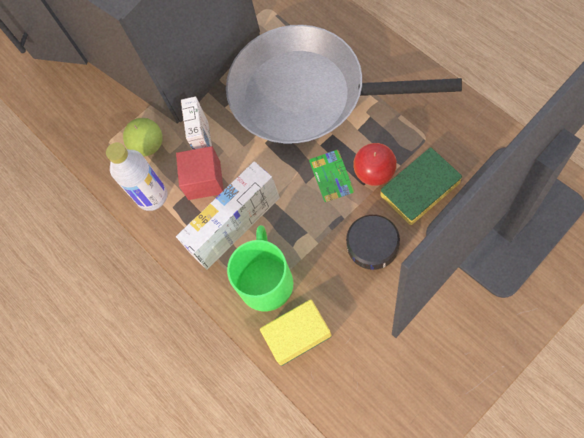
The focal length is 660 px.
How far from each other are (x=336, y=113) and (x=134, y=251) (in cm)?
98.8

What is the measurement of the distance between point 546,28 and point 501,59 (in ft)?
0.58

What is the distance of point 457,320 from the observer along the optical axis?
101.8 cm

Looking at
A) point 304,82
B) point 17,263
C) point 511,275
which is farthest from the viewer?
point 17,263

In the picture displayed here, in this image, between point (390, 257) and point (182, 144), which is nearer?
point (390, 257)

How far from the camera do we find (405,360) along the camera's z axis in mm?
1006

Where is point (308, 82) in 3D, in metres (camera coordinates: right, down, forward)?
(0.030, -0.247, 1.194)

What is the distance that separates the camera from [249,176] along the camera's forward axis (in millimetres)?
1045

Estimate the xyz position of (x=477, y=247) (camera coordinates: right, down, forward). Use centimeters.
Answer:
(29.5, 4.6, 104.4)

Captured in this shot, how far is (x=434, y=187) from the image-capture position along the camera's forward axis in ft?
3.51

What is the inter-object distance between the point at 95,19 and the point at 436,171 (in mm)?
586

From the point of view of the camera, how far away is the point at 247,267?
42.64 inches

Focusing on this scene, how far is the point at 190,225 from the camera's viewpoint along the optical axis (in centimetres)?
102.7

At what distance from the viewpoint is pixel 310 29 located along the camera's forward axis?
1190 millimetres

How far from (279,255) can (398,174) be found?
0.799 feet

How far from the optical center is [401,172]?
1.09 metres

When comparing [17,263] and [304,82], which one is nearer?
[304,82]
